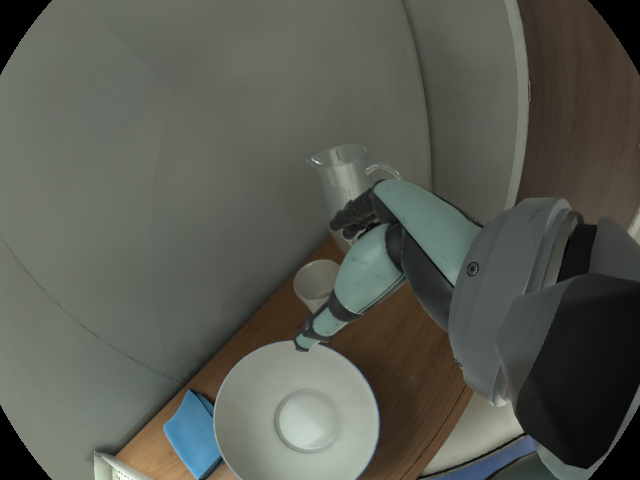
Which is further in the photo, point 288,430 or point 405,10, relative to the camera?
point 405,10

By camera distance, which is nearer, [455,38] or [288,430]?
[288,430]

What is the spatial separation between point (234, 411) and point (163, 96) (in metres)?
0.46

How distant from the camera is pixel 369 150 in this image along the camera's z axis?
58.0 cm

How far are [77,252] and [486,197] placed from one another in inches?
57.45

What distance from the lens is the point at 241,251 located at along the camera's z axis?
15.01 inches

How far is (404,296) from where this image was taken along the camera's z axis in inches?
14.10

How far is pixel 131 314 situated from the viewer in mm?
243

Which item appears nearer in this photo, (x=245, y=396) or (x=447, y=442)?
(x=245, y=396)

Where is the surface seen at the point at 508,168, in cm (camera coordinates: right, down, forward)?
(90.2, -34.2, 72.0)

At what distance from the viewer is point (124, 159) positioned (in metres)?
0.19

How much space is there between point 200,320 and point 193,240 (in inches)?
6.24

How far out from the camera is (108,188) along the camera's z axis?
0.19 m

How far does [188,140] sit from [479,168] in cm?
117.6

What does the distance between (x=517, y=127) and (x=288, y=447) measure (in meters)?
1.25

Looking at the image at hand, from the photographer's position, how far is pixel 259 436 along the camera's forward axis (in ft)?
0.71

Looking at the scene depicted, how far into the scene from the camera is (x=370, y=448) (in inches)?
6.01

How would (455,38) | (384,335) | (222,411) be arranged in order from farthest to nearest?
(455,38) > (384,335) > (222,411)

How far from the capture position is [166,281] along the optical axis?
0.936 ft

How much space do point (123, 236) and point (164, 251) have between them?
72mm

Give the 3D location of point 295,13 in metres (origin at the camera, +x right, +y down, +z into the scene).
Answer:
(-0.051, -0.468, 0.270)

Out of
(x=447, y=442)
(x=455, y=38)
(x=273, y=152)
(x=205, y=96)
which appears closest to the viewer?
(x=205, y=96)

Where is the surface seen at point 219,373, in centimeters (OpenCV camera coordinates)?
(-19.8, 26.3, 33.9)
